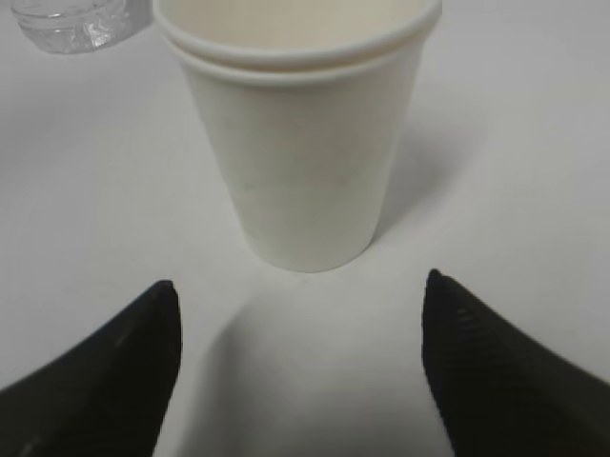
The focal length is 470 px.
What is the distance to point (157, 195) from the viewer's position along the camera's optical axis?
0.636 feet

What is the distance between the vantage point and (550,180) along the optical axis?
0.189m

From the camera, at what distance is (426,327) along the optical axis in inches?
4.63

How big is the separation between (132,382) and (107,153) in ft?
0.491

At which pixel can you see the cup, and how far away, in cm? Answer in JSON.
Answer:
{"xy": [307, 181], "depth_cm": 12.7}

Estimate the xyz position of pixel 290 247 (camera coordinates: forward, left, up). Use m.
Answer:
(0.153, 0.006, -0.012)

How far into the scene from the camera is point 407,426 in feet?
0.416

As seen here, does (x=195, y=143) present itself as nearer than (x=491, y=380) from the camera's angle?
No

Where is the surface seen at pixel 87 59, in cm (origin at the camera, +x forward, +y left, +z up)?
(27.5, 12.8, 8.9)

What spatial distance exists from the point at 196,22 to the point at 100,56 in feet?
0.602

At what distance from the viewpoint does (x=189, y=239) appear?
6.94 inches

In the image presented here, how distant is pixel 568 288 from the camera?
15.4cm

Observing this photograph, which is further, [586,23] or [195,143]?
[586,23]

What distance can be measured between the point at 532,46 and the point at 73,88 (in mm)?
253

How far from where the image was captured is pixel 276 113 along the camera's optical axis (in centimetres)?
10.8

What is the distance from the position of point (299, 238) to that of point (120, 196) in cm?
8.9

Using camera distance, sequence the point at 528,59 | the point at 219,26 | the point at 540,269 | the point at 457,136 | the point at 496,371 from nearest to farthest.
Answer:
the point at 496,371 → the point at 219,26 → the point at 540,269 → the point at 457,136 → the point at 528,59

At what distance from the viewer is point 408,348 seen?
14.2cm
